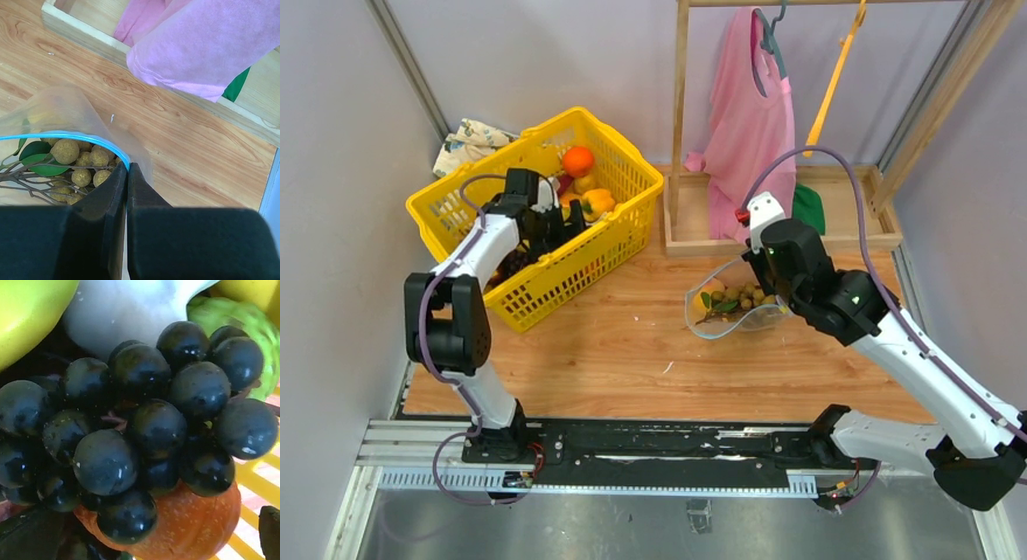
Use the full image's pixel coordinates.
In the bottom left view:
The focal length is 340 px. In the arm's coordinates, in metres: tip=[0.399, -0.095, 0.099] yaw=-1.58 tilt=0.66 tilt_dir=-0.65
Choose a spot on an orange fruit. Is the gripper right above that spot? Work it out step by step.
Orange fruit: pixel (185, 527)
Where the gripper would land: (159, 506)
Gap right in the image ~ -0.001 m
Gap up in the image ~ 0.005 m (measured parallel to the ground, though from here the point appears below the landing spot)
Image right, in the arm's axes = (cos(yaw), sin(yaw)) = (cos(-1.58), sin(-1.58)) = (-0.009, -1.000)
Image up, in the arm's axes = (-sin(yaw), cos(yaw)) = (1.000, -0.009)
Move = gap right * image right + gap up * image up = -0.001 * (-0.009, -1.000) + 0.005 * (1.000, -0.009) = (0.005, 0.001) m
Goal = tip + move = (0.399, -0.095) + (0.005, 0.001) = (0.404, -0.094) m
Distance to move = sqrt(0.005**2 + 0.001**2) = 0.005 m
Lined up (within 0.02 m)? 0.005 < 0.02, so yes
